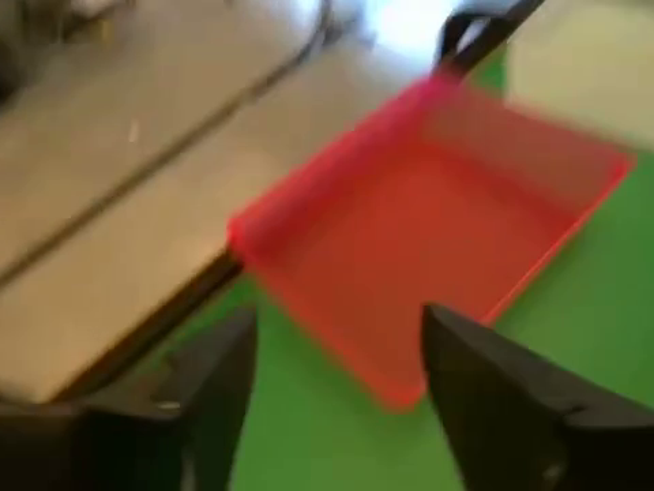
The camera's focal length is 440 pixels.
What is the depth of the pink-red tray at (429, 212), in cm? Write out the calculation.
Actual span ≈ 24.7 cm
Edge pixels: (307, 329), (512, 111)
Span in the image = √((512 - 307)² + (329 - 111)²) = 299 px
Depth = focal length × actual span / span in the image = 440 × 24.7 / 299 = 36.3 cm
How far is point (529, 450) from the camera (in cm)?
6.0
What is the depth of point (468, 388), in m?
0.077
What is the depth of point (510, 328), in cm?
32.7
